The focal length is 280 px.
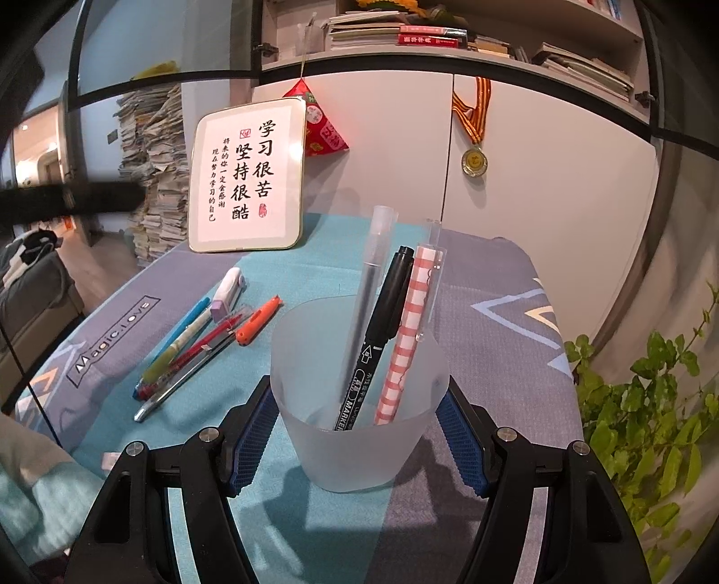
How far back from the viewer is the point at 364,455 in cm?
9.6

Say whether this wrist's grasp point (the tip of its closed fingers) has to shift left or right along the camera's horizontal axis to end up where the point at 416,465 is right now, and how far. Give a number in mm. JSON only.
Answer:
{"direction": "right", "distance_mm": 36}

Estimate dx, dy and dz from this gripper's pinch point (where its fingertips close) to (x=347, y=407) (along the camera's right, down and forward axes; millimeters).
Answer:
(-6, 14, 4)

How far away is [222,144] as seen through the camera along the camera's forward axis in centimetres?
33.8

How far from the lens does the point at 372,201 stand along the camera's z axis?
2.084 feet

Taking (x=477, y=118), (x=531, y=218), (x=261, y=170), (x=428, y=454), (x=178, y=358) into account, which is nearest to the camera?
(x=428, y=454)

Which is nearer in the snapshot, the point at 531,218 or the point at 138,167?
the point at 531,218

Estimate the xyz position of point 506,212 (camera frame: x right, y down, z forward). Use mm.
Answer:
(331, -211, 527)

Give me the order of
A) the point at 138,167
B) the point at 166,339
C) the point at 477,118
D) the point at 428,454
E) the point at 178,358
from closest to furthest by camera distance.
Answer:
the point at 428,454 → the point at 178,358 → the point at 166,339 → the point at 477,118 → the point at 138,167

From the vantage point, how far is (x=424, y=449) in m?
0.160

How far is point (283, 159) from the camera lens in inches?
13.55

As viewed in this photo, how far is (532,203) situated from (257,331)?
0.591 metres

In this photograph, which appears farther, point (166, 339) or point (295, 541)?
point (166, 339)

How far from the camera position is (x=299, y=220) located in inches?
14.38

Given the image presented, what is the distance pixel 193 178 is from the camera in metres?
0.351

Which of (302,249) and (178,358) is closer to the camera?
(178,358)

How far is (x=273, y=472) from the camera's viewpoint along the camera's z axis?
145 mm

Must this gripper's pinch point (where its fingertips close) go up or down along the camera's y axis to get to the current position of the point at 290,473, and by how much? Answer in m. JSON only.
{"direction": "down", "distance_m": 0.066}

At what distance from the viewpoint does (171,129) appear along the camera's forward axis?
70.1 centimetres

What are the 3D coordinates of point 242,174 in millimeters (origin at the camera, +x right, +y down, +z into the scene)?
(-169, -195, 349)

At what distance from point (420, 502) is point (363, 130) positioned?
0.654 metres

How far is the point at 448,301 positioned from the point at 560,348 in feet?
0.439

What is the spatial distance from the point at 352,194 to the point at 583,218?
56.6 centimetres

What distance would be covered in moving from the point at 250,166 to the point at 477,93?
0.461 m

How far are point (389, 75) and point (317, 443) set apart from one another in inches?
25.51

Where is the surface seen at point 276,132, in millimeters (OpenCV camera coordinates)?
(-118, -255, 335)

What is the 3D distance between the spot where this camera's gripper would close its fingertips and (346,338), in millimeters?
24
